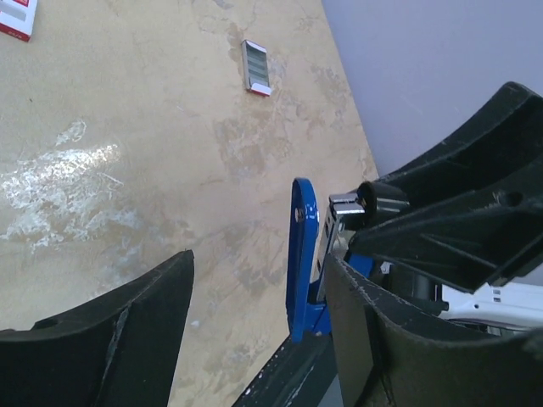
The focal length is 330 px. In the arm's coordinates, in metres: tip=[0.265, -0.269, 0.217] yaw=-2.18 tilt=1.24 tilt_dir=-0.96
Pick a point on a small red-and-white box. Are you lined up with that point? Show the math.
Small red-and-white box: at (21, 21)
Spot straight below the gripper: (99, 275)
Gap right in the image ≈ -0.088 m
Gap up in the image ≈ 0.193 m
Image right, in the arm's axes = (cos(yaw), sin(yaw)) = (cos(-2.18), sin(-2.18)) = (-0.572, -0.820)
Image up, in the arm's axes = (-sin(yaw), cos(yaw)) = (0.820, -0.572)
Move = gap right × image right + gap up × image up = -0.088 × (-0.572, -0.820) + 0.193 × (0.820, -0.572) = (0.209, -0.038) m
Target = tip + move = (0.265, -0.269) + (0.209, -0.038) = (0.474, -0.307) m
Length of the move = √(0.209² + (-0.038)²) = 0.212 m
Lined up (within 0.02 m)? 0.212 ≥ 0.02, so no
